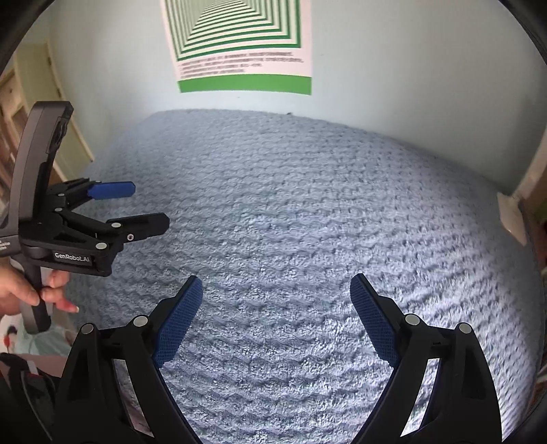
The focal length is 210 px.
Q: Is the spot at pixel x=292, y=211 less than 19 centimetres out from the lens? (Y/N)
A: N
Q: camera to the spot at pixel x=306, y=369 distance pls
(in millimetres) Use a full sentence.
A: Looking through the camera, the spot at pixel x=306, y=369 is about 173 millimetres away.
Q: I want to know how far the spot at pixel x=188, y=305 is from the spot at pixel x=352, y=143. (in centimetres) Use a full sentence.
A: The spot at pixel x=352, y=143 lies at a distance from the spot at pixel x=188, y=305 of about 43.3 centimetres.
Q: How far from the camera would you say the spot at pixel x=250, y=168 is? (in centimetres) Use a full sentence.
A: The camera sees the spot at pixel x=250, y=168 at a depth of 37.3 centimetres.
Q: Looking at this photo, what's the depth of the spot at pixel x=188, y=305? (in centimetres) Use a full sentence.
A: The spot at pixel x=188, y=305 appears at a camera distance of 9.2 centimetres.
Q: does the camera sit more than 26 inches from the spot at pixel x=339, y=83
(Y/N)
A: N
